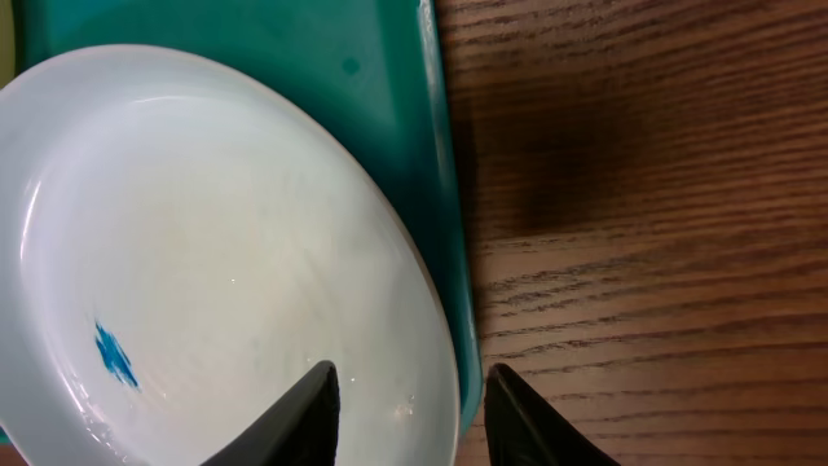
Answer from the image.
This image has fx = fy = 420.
The tray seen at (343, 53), left of the hand or right of it?

Left

Suppose you drive the end effector forward by 8 cm. Would you still come up short of the tray? Yes or no?

No

How far above or below the gripper's pointing line does the tray sit in the in-hand camera?

Up by 6.8 cm

